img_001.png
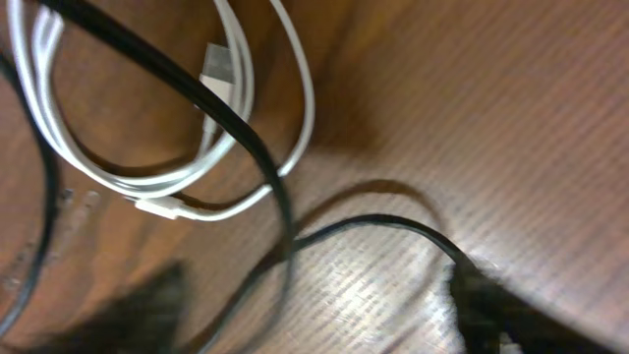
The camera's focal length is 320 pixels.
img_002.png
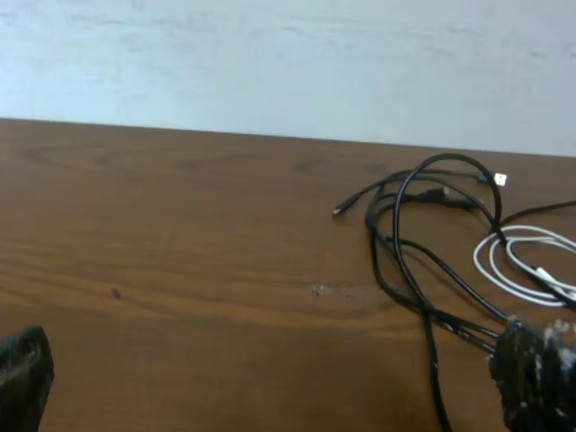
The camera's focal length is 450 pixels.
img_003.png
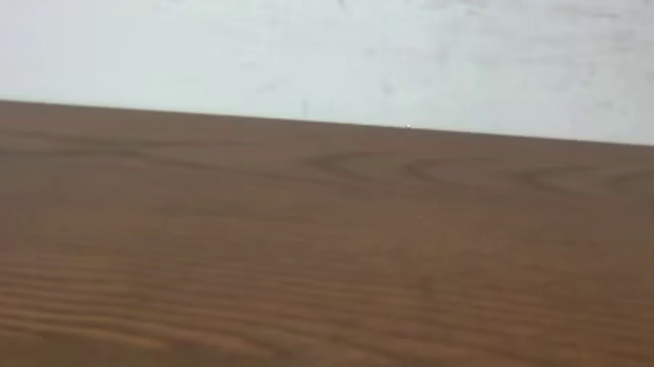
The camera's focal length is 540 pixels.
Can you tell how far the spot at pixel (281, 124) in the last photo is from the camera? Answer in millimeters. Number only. 612
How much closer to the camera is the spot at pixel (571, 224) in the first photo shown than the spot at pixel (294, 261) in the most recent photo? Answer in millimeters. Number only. 268
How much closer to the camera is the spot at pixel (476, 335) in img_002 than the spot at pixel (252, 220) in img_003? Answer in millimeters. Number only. 118
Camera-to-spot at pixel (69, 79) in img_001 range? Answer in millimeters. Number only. 133
